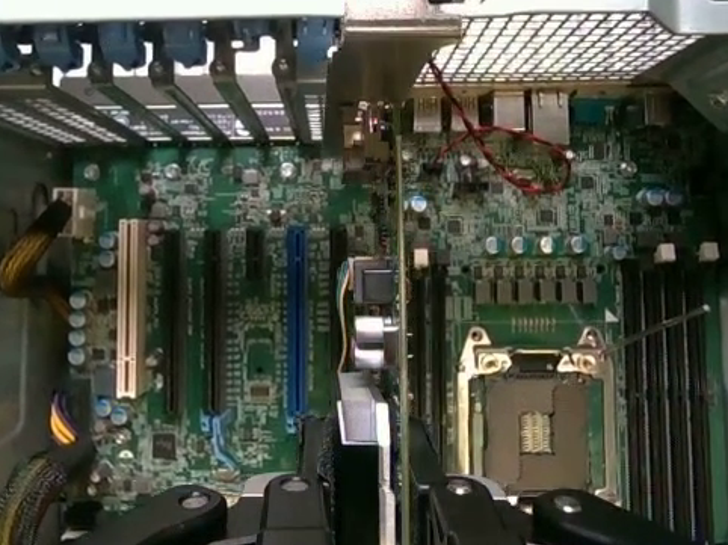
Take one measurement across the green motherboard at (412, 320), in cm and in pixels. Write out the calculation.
True size ~ 31.5 cm
Opposite edges: (71, 320), (712, 320)
Size in the image = 712 - 71 = 641 px
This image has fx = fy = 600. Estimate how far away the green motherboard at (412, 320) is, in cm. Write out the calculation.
Depth = focal length * true size / size in the image = 600 * 31.5 / 641 = 29.5 cm
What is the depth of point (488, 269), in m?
0.29
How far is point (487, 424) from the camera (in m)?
0.29
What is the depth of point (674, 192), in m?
0.29
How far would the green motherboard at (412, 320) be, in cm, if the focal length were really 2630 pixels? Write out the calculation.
Depth = focal length * true size / size in the image = 2630 * 31.5 / 641 = 129.2 cm
